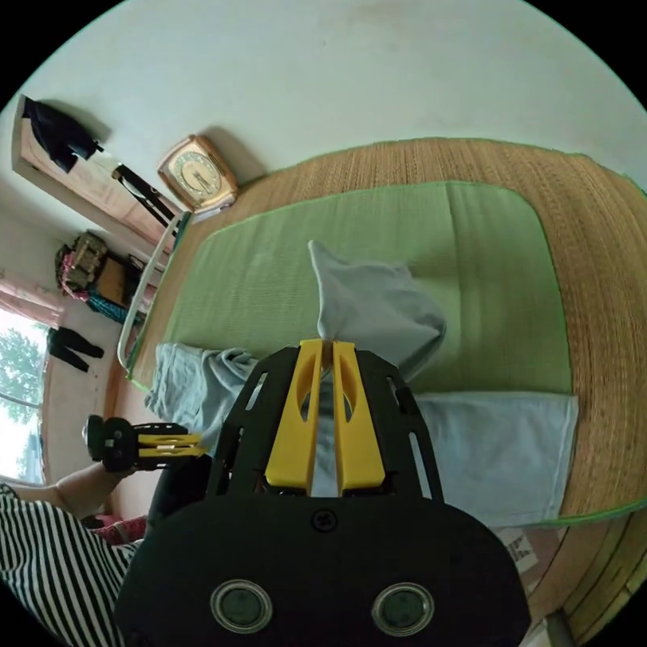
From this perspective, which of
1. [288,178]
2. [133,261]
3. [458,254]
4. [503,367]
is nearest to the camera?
[503,367]

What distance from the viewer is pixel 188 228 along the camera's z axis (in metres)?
1.113

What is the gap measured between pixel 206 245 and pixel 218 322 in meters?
0.471

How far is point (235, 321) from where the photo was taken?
0.571 m

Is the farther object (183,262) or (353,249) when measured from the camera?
(183,262)

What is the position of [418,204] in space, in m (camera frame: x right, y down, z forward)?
(0.226, -0.292, 0.475)

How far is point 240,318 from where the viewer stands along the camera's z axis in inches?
22.25

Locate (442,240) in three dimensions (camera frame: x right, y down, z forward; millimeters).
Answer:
(244, -177, 411)

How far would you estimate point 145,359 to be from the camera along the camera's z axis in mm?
765

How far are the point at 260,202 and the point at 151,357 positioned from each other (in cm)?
76.2

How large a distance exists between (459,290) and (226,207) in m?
1.062

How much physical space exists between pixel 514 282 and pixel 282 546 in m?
0.474

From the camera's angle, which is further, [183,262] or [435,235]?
[183,262]

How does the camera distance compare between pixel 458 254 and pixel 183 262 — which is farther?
pixel 183 262

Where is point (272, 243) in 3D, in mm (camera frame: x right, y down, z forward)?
(-150, -238, 633)

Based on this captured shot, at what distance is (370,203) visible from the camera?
0.538 m

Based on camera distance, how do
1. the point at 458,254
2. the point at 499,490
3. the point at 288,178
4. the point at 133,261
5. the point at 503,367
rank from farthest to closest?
1. the point at 133,261
2. the point at 288,178
3. the point at 458,254
4. the point at 503,367
5. the point at 499,490

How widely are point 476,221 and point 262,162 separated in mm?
927

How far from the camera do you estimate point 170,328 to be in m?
0.738

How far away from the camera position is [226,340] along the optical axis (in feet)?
1.834

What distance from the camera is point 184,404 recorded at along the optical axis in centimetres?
52.2

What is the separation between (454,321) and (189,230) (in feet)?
4.417

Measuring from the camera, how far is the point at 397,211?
0.491 meters
